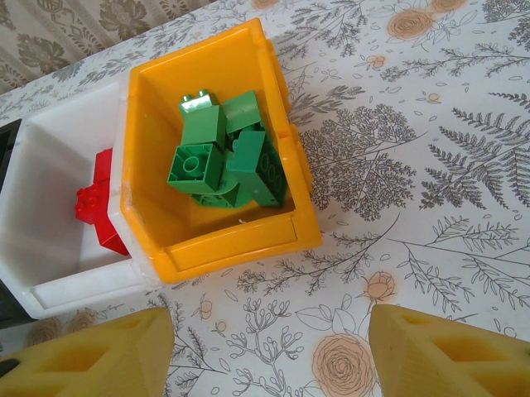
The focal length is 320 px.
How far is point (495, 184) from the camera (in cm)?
22.1
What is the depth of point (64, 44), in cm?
46.3
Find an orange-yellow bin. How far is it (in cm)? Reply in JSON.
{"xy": [254, 229], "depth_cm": 21.5}
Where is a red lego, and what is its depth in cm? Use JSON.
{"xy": [93, 198], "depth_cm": 30.1}
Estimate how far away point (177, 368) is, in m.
0.235
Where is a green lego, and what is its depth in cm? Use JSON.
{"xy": [254, 165], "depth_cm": 21.0}
